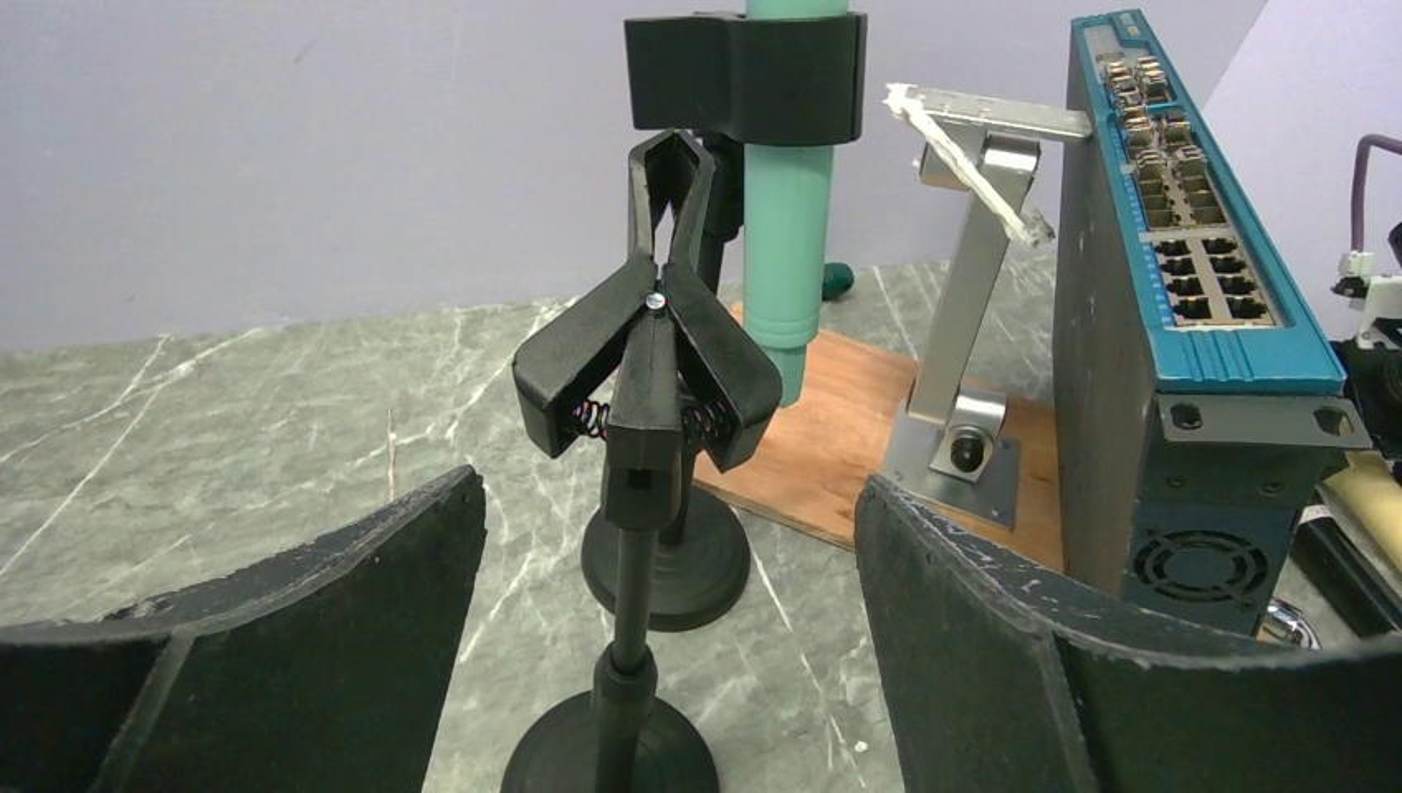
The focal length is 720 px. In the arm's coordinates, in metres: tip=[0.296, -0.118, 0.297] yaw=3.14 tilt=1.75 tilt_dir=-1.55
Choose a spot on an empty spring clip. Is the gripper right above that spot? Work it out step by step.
Empty spring clip: at (647, 372)
Going straight down, the gripper lands at: (670, 484)
Gap right in the picture ≈ -0.007 m
Gap up in the picture ≈ 0.005 m
Picture right, in the arm's axes = (cos(yaw), sin(yaw)) = (cos(3.14), sin(3.14)) = (-1.000, 0.002)
Picture up, in the arm's axes = (-sin(yaw), cos(yaw)) = (-0.002, -1.000)
Move = gap right × picture right + gap up × picture up = -0.007 × (-1.000, 0.002) + 0.005 × (-0.002, -1.000) = (0.007, -0.005) m
Goal = tip + move = (0.296, -0.118) + (0.007, -0.005) = (0.303, -0.123) m
Length of the move = √(0.007² + (-0.005)²) = 0.009 m
Lined up (within 0.02 m)? 0.009 < 0.02, so yes
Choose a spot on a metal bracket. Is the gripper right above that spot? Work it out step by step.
Metal bracket: at (976, 283)
Going straight down, the gripper lands at: (670, 484)
Gap right in the picture ≈ 0.189 m
Gap up in the picture ≈ 0.282 m
Picture right, in the arm's axes = (cos(yaw), sin(yaw)) = (cos(3.14), sin(3.14)) = (-1.000, 0.002)
Picture up, in the arm's axes = (-sin(yaw), cos(yaw)) = (-0.002, -1.000)
Move = gap right × picture right + gap up × picture up = 0.189 × (-1.000, 0.002) + 0.282 × (-0.002, -1.000) = (-0.190, -0.282) m
Goal = tip + move = (0.296, -0.118) + (-0.190, -0.282) = (0.106, -0.400) m
Length of the move = √((-0.190)² + (-0.282)²) = 0.340 m
Lined up (within 0.02 m)? 0.340 ≥ 0.02, so no
